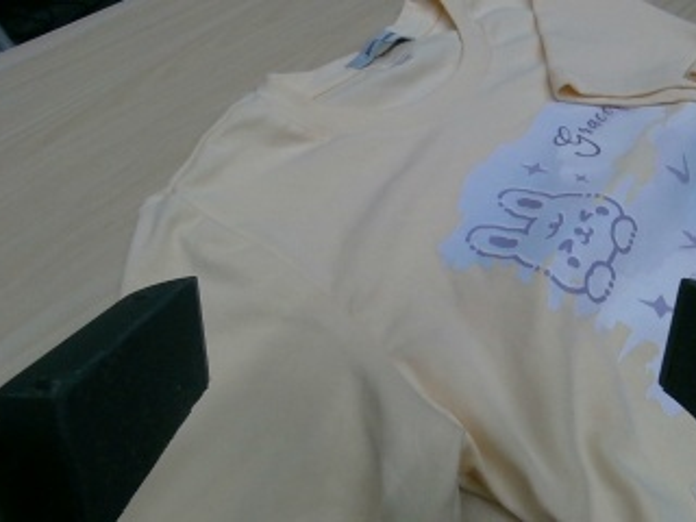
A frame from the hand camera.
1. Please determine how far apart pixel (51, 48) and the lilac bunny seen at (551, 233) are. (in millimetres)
363 mm
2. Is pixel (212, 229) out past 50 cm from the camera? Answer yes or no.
No
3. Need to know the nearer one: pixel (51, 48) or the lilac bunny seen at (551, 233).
The lilac bunny seen at (551, 233)
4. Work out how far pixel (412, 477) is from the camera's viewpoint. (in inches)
5.6 in
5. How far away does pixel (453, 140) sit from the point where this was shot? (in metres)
0.265 m
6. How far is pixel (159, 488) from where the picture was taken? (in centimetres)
17.5 cm
